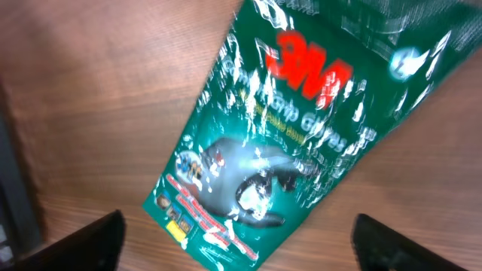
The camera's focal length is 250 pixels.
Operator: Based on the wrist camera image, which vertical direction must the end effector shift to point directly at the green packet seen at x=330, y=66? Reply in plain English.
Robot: Up, in the image.
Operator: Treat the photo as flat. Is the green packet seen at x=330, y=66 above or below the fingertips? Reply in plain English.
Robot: The green packet seen at x=330, y=66 appears above the fingertips in the photo.
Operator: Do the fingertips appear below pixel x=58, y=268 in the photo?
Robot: No.
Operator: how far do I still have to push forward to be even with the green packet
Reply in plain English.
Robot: 3.8 inches more.
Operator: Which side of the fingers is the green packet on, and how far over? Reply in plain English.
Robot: Around 2.4 inches right.
